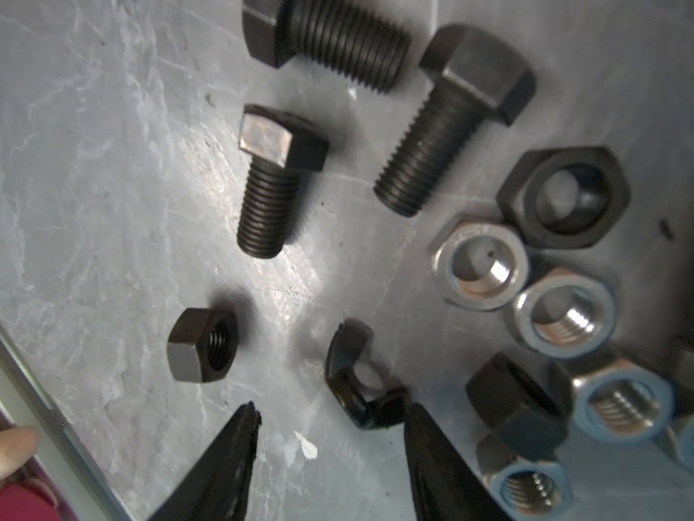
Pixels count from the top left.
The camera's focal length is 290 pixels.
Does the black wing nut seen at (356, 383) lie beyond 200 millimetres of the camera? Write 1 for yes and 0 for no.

0

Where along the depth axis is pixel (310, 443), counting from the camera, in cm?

It's about 12.4 centimetres away.

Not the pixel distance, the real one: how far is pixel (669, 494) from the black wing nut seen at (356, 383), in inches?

I'd say 4.2 inches.

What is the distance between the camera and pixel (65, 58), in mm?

Depth: 99 millimetres.

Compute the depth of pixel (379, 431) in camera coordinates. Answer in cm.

That's 11.6 centimetres.

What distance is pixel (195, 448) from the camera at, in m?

Somewhere near 0.136 metres.

